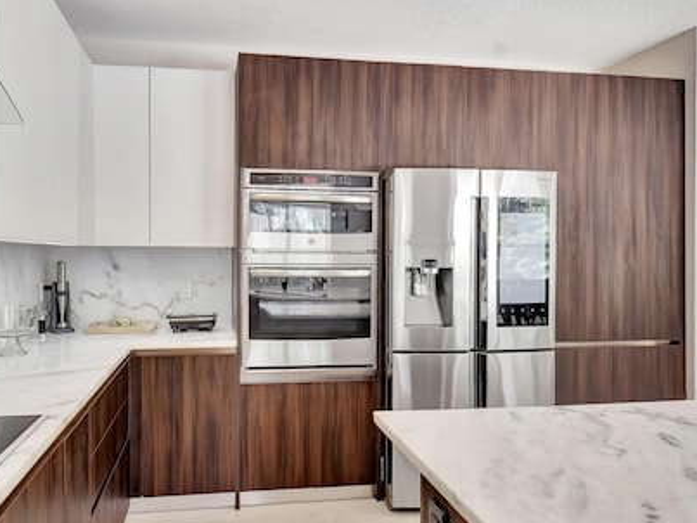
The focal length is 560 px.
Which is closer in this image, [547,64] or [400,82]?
[400,82]

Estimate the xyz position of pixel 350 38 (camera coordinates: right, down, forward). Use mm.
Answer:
(-4, -1343, 3465)

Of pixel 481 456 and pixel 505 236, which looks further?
pixel 505 236

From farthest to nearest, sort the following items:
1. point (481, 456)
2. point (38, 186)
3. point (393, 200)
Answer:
point (393, 200) > point (38, 186) > point (481, 456)

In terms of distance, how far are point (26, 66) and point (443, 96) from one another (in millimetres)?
2083

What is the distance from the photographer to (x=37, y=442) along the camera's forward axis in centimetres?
119

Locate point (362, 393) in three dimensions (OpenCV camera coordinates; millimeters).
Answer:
(65, 706, 2984)

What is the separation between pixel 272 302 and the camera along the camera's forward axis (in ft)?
9.28

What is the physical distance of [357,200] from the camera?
2.95m

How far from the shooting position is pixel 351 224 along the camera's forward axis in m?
2.94

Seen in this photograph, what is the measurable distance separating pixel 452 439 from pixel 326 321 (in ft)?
5.64

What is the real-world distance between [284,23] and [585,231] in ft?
6.77

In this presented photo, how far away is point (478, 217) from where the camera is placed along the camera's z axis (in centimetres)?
300

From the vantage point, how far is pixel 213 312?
3413mm

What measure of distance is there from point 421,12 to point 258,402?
2264 millimetres

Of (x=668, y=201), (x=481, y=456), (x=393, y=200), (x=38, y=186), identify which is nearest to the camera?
(x=481, y=456)

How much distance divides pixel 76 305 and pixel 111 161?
3.01ft

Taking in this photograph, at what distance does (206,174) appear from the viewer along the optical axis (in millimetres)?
3067

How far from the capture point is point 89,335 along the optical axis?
2.94 metres

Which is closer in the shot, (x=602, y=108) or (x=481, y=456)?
(x=481, y=456)

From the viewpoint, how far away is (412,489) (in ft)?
9.46

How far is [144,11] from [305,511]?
109 inches

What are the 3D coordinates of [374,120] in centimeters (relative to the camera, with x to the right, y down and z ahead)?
(12, -75, 304)
